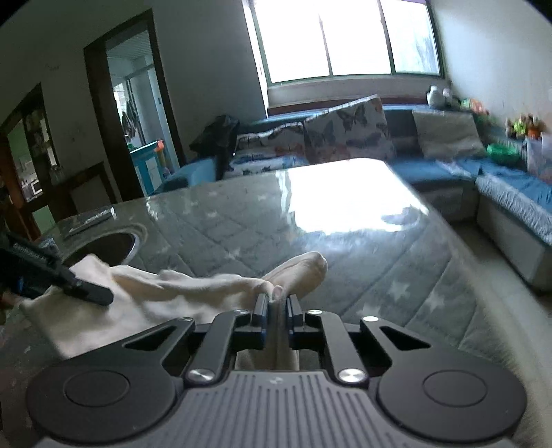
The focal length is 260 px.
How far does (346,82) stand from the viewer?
7.086 ft

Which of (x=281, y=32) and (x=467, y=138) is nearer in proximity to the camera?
(x=467, y=138)

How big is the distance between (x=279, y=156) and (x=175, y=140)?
3.313 ft

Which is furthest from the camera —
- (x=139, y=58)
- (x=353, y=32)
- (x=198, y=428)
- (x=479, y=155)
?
(x=139, y=58)

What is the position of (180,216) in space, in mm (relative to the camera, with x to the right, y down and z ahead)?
(-187, -42, 476)

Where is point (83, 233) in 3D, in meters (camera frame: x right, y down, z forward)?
(-0.524, -0.011, 0.549)

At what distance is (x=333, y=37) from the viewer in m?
2.01

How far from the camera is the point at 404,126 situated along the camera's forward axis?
5.467 ft

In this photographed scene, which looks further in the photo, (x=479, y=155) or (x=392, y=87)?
(x=392, y=87)

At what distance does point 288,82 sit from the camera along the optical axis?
7.477 feet

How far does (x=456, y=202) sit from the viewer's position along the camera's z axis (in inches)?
48.64

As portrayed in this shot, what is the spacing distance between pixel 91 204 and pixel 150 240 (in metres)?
2.60

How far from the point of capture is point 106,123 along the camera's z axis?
190.7 centimetres

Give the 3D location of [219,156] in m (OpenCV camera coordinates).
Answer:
(-0.415, -0.593, 1.779)

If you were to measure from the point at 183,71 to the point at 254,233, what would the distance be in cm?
204.5

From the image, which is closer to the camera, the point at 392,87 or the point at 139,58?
the point at 392,87

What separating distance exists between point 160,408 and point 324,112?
1.92m

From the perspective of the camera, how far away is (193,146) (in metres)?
1.79

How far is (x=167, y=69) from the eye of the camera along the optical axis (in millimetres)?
1668

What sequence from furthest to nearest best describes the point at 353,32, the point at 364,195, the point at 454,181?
the point at 353,32 → the point at 454,181 → the point at 364,195

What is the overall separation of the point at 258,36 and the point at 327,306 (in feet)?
9.40

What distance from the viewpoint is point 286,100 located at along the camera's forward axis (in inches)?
90.80

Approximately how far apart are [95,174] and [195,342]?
277.0 cm
